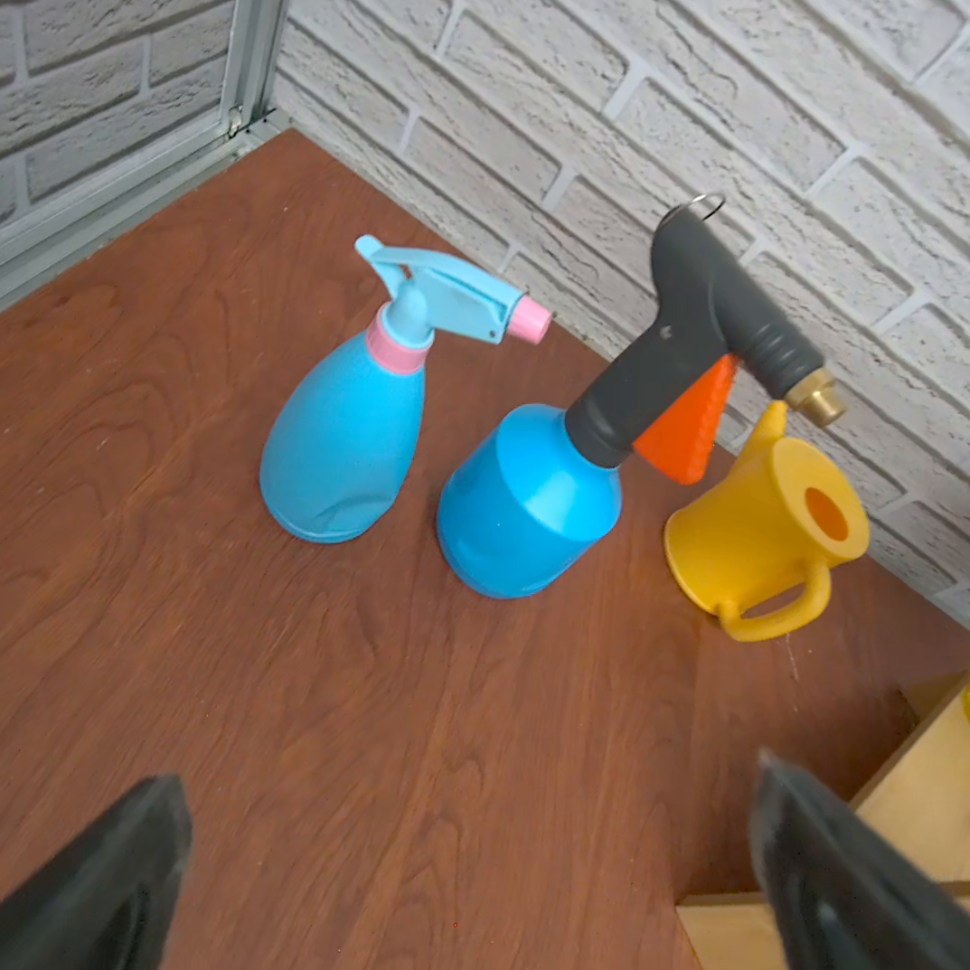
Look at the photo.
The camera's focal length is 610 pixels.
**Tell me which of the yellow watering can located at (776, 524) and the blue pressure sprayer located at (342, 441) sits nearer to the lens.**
blue pressure sprayer

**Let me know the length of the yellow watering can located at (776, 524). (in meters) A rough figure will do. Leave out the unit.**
0.14

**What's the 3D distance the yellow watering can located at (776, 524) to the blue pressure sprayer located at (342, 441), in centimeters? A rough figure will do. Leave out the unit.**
31

